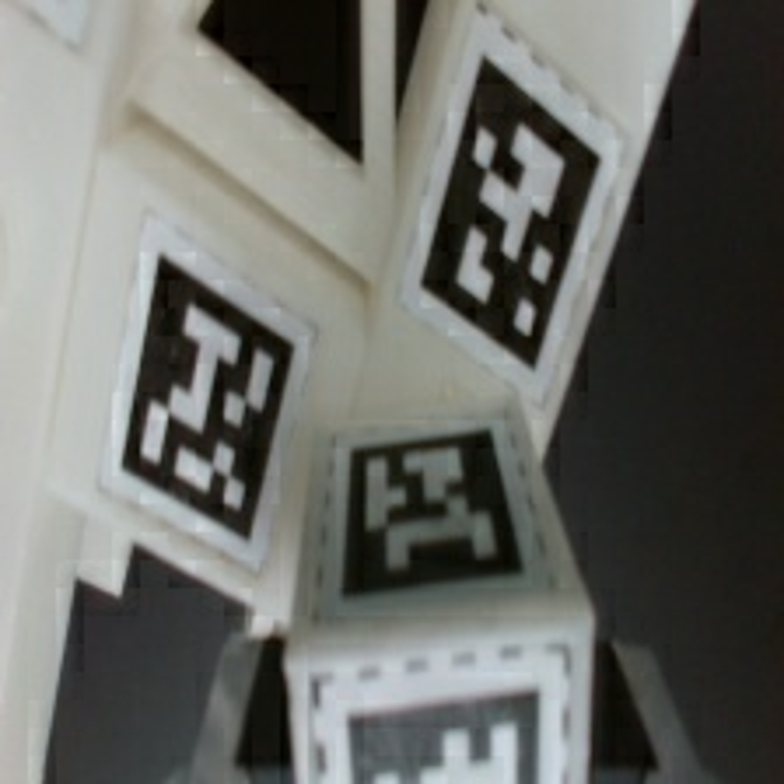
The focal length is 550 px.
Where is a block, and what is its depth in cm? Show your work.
Position in the image: (446, 621)
Opposite edges: (302, 593), (582, 593)
Size in the image = 582 − 302 = 280 px
Real size ≈ 3.1 cm
Depth = focal length × real size ÷ size in the image = 550 × 3.1 ÷ 280 = 6.1 cm
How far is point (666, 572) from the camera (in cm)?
17.0
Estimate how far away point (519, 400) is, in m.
0.09
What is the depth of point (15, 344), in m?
0.08
